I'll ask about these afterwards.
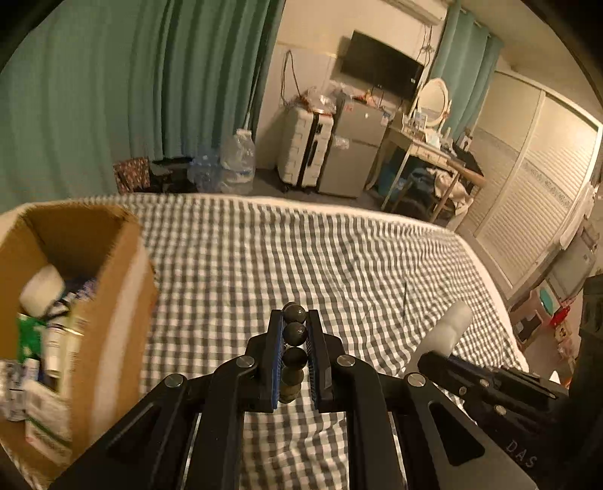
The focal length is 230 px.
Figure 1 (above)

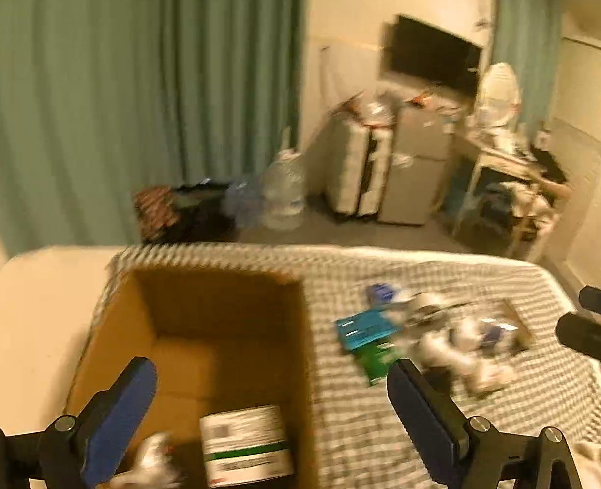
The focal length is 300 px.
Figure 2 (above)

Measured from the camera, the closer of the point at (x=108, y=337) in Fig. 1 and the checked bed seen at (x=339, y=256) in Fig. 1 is the point at (x=108, y=337) in Fig. 1.
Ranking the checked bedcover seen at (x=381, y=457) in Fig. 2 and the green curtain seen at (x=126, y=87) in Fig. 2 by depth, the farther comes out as the green curtain.
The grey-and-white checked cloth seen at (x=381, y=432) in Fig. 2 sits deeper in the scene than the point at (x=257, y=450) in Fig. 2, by 11 centimetres.
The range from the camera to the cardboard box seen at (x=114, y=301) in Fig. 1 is 16 centimetres.
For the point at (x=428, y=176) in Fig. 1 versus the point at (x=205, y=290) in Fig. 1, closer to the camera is the point at (x=205, y=290) in Fig. 1.
